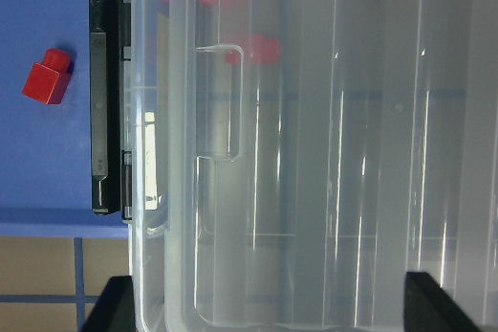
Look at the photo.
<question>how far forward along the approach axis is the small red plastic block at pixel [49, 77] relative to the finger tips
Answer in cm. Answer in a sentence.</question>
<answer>The forward offset of the small red plastic block at pixel [49, 77] from the gripper's fingertips along the tool axis is 31 centimeters.</answer>
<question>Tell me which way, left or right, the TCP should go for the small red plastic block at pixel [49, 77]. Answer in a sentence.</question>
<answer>Relative to the end effector, the small red plastic block at pixel [49, 77] falls on the left.</answer>
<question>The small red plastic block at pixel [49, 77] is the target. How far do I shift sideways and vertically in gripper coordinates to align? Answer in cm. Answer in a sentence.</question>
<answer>In the end effector's frame, pointing the fingers straight at the small red plastic block at pixel [49, 77] calls for a shift of 21 centimeters left and 7 centimeters up.</answer>
